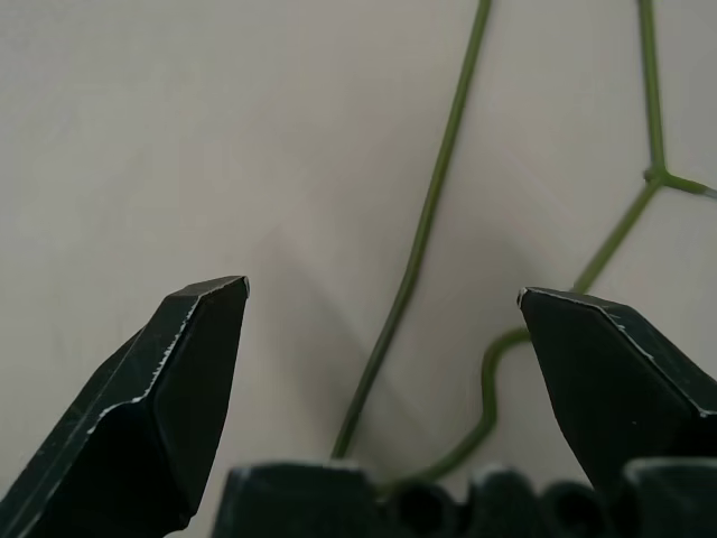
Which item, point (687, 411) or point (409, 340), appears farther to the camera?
point (409, 340)

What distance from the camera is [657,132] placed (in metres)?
0.159

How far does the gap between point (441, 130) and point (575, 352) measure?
0.325ft

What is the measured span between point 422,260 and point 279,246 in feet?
0.155

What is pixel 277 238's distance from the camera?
0.144 meters

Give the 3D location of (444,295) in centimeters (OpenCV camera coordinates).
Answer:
(3.0, 0.9, 14.6)

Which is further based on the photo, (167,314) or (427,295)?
(427,295)

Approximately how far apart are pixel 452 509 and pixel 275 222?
106 mm

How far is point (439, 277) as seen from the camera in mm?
146

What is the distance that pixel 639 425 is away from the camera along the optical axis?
0.210 feet

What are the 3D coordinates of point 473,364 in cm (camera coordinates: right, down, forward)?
(3.9, 3.2, 14.2)

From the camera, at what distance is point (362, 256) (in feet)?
0.477

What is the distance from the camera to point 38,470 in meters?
0.053

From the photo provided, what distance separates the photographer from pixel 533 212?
15.2cm

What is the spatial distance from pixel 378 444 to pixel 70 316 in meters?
0.104

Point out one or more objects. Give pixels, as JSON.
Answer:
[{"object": "thin wire", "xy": [422, 246]}]

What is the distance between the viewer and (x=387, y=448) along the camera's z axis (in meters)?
0.136
